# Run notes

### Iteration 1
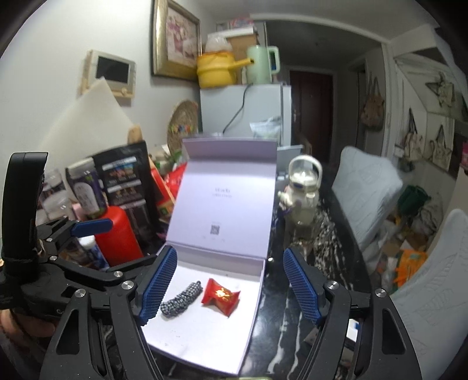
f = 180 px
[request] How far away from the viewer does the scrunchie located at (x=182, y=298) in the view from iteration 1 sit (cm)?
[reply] Its depth is about 28.2 cm.
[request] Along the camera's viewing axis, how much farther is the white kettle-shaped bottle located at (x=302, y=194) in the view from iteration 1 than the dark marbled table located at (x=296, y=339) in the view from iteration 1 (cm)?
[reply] Roughly 21.6 cm.

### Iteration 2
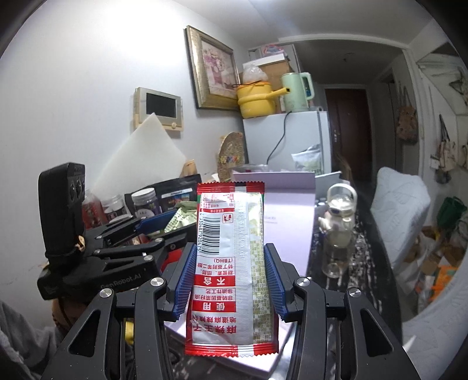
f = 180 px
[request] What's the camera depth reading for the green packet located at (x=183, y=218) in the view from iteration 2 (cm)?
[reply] I'd say 19.8 cm.
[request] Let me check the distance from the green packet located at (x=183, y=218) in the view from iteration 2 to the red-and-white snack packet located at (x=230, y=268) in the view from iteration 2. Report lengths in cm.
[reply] It's about 10.7 cm.
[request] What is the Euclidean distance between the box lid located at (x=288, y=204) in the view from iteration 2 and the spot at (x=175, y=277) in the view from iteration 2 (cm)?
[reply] Approximately 39.9 cm.
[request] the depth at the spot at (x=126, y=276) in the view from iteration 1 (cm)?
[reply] Maybe 10.5 cm.
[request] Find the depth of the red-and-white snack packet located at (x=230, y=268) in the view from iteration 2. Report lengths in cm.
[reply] 10.8 cm.
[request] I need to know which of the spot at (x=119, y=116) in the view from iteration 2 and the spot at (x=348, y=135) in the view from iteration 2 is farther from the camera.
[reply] The spot at (x=348, y=135) in the view from iteration 2 is further.
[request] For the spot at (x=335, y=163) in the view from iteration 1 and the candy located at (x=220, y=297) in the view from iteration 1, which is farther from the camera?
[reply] The spot at (x=335, y=163) in the view from iteration 1 is the farther one.
